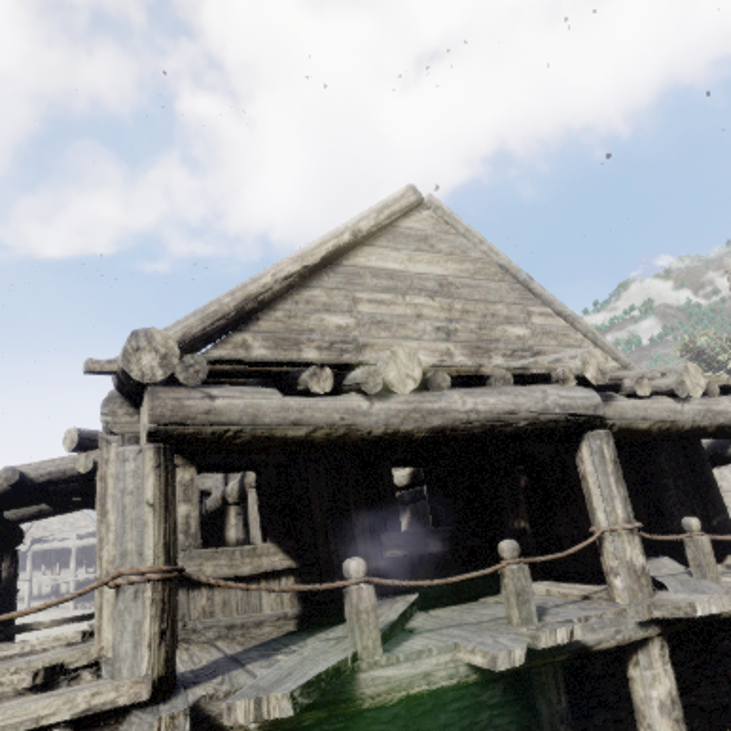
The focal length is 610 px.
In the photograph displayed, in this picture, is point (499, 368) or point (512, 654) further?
point (499, 368)

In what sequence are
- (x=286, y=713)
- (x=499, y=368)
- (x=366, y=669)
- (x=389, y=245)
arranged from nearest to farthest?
(x=286, y=713), (x=366, y=669), (x=499, y=368), (x=389, y=245)

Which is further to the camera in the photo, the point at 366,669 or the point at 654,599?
the point at 654,599

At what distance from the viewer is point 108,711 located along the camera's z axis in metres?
3.69

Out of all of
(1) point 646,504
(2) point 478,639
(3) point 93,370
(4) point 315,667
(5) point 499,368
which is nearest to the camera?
(4) point 315,667

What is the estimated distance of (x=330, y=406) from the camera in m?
5.25

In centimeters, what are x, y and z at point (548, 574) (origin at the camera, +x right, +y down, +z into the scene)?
(256, 295, 806)

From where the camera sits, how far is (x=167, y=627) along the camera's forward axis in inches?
160

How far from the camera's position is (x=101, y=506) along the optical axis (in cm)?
610

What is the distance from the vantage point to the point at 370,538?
7.18m

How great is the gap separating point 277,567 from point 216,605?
2.43ft

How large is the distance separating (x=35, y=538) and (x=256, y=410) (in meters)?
47.7

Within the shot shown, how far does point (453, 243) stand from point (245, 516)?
25.3ft

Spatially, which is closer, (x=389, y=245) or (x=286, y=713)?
(x=286, y=713)

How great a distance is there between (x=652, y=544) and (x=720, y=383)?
168 inches

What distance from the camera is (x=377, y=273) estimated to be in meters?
9.02

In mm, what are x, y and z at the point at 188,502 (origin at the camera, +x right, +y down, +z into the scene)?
(-1934, 1533, 6578)

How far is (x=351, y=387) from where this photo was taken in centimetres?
558

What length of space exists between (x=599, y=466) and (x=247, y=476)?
749 centimetres

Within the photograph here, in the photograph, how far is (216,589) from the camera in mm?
6329

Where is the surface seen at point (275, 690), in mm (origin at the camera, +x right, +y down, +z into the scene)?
(-561, 2023, 3552)

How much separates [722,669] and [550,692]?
3.73m

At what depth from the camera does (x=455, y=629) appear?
5161 millimetres
